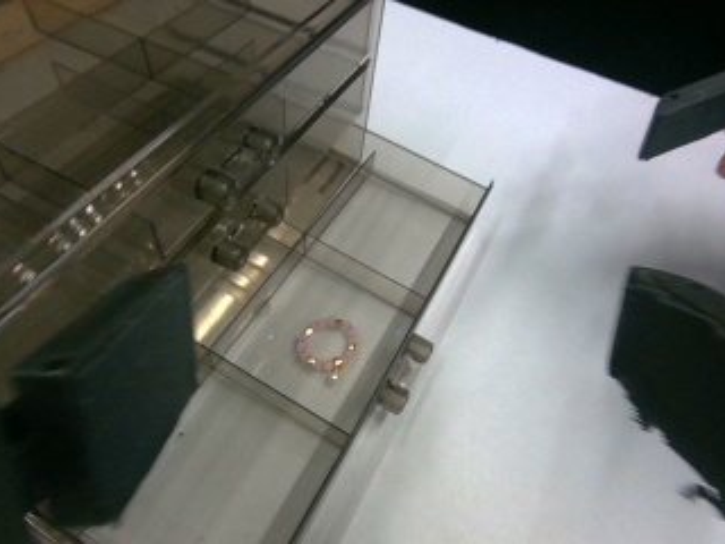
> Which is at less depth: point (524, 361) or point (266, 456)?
point (266, 456)
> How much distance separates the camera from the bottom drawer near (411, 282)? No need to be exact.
0.25 m
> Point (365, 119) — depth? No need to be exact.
0.26 m
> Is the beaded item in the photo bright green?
No, it is pink and gold.
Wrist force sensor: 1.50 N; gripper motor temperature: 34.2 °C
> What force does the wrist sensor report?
The wrist force sensor reports 1.50 N.
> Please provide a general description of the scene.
A transparent, smoky-tinted organiser stands on a white surface with one of its divided drawers pulled open. A pink and gold beaded bracelet lies in a compartment of the open drawer. Dark gripper parts are visible at the left and right edges of the view.
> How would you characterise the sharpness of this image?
The image is somewhat soft and grainy, with limited fine detail.
